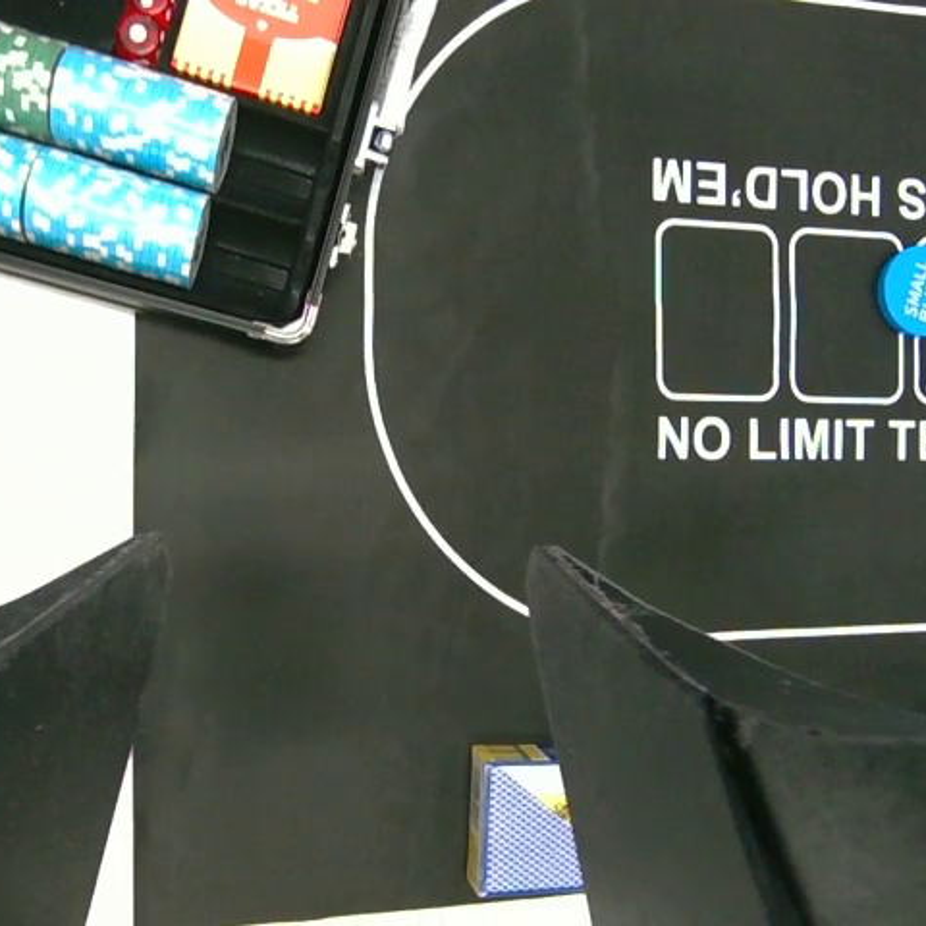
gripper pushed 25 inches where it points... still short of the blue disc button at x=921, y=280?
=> No
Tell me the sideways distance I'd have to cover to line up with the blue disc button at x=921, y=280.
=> Right 30.4 centimetres
